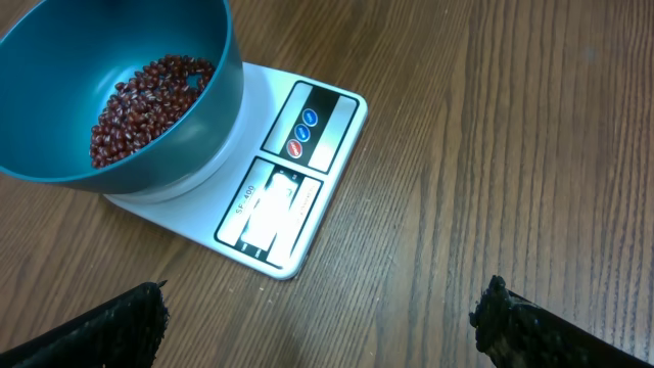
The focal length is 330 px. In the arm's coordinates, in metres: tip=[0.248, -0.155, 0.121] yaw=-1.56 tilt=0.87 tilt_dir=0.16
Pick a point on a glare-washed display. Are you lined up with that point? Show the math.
Glare-washed display: pixel (273, 209)
Spot straight below the gripper: (362, 316)
Error right in the picture: about -0.058 m
Error up in the picture: about 0.070 m
Picture right, in the arm's axes = (cos(yaw), sin(yaw)) = (cos(-1.56), sin(-1.56)) = (0.011, -1.000)
Picture up, in the arm's axes = (-sin(yaw), cos(yaw)) = (1.000, 0.011)
Move = error right * picture right + error up * picture up = -0.058 * (0.011, -1.000) + 0.070 * (1.000, 0.011) = (0.069, 0.059) m
Target = tip + move = (0.248, -0.155) + (0.069, 0.059) = (0.317, -0.096) m
Length of the move = sqrt(0.069^2 + 0.059^2) = 0.091 m
Lined up (within 0.02 m)? 0.091 >= 0.02, so no
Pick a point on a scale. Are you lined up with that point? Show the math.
Scale: pixel (326, 163)
Spot straight below the gripper: (362, 316)
Error right in the picture: about -0.022 m
Error up in the picture: about 0.104 m
Picture right, in the arm's axes = (cos(yaw), sin(yaw)) = (cos(-1.56), sin(-1.56)) = (0.011, -1.000)
Picture up, in the arm's axes = (-sin(yaw), cos(yaw)) = (1.000, 0.011)
Move = error right * picture right + error up * picture up = -0.022 * (0.011, -1.000) + 0.104 * (1.000, 0.011) = (0.104, 0.023) m
Target = tip + move = (0.248, -0.155) + (0.104, 0.023) = (0.352, -0.132) m
Length of the move = sqrt(0.104^2 + 0.023^2) = 0.107 m
Lined up (within 0.02 m)? 0.107 >= 0.02, so no
